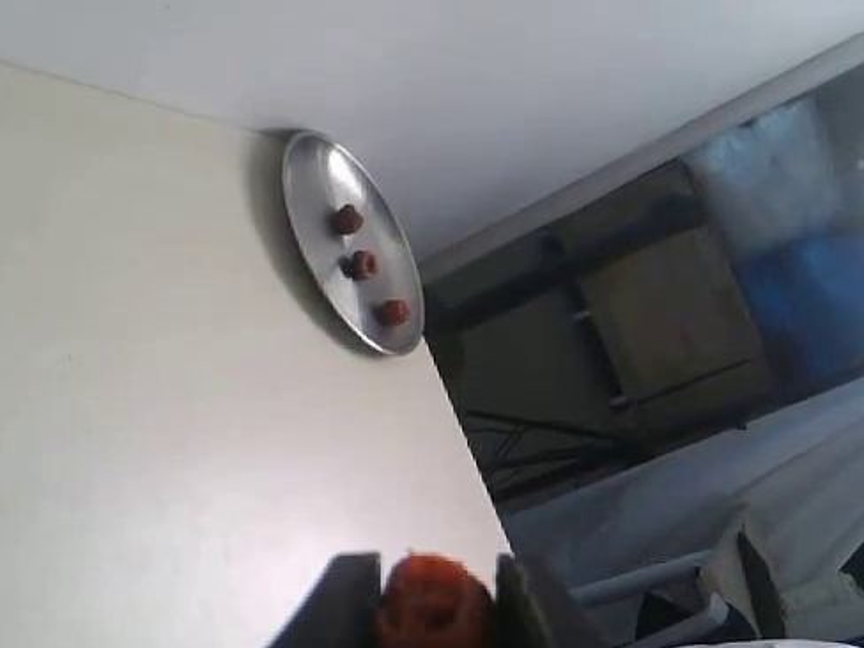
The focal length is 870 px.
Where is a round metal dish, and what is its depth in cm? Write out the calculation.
Pixel: (323, 177)
Endpoints: (292, 136), (411, 350)
Size in pixels = sqrt((411 - 292)^2 + (350 - 136)^2) = 245 px
Real size: about 20.7 cm
Distance from the camera = focal length * real size / size in pixels = 870 * 20.7 / 245 = 73.5 cm
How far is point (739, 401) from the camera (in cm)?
230.3
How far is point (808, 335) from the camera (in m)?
3.431
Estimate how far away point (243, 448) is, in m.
0.537
